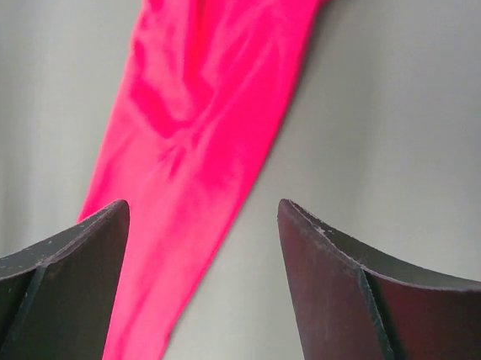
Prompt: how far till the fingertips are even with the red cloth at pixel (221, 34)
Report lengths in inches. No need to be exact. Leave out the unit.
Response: 8

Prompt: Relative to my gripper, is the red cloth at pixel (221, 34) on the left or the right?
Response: right

